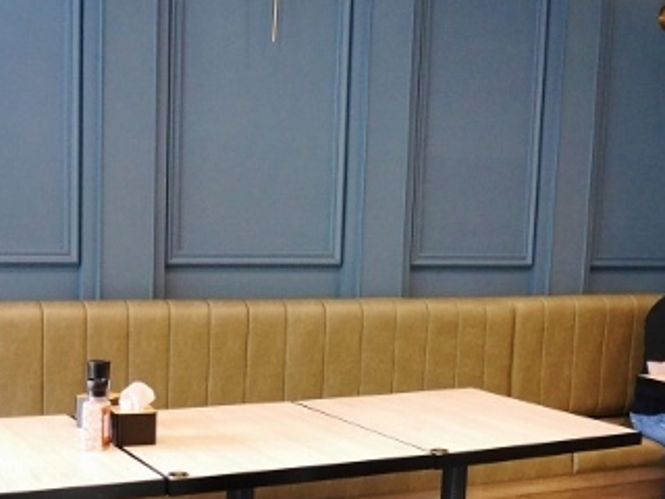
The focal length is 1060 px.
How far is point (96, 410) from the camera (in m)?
2.732
